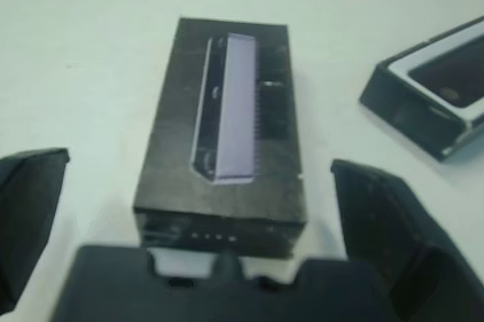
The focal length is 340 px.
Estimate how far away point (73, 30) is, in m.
0.203
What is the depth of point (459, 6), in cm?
23.2
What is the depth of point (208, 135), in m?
0.116
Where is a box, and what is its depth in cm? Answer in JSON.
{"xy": [218, 188], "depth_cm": 10.4}
